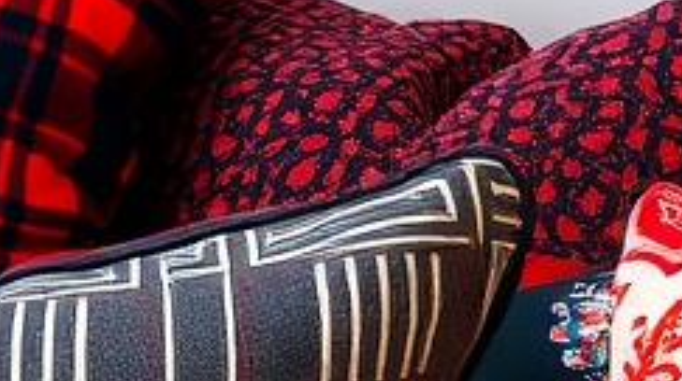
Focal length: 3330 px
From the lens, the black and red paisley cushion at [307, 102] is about 210 centimeters away.
